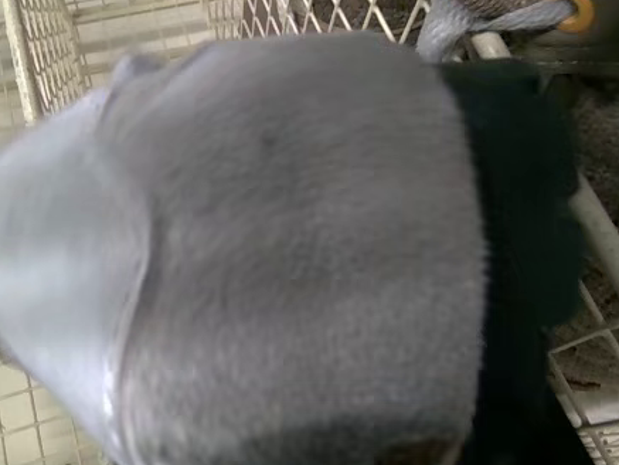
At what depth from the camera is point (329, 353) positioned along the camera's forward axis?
0.202 ft

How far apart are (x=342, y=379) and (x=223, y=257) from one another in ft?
0.06

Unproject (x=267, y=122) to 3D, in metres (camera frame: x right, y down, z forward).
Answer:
(-0.005, -0.013, 0.068)

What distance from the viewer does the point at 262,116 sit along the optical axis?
0.225 feet

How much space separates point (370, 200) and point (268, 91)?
1.9cm

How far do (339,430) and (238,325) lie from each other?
0.02 metres

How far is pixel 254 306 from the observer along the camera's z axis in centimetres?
6.3

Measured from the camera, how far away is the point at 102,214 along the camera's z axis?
6.7 centimetres

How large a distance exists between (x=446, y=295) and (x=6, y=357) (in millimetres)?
65

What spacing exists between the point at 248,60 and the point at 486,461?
0.06 meters

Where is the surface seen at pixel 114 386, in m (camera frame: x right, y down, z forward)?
(-0.024, 0.019, 0.065)

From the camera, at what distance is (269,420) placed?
61 mm

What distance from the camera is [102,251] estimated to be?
6.6 cm

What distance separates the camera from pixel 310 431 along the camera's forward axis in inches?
2.40

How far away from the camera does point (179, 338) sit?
6.2 cm

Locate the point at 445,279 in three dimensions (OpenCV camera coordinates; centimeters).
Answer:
(1.5, 0.5, 6.2)

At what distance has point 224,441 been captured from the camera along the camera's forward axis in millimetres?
62
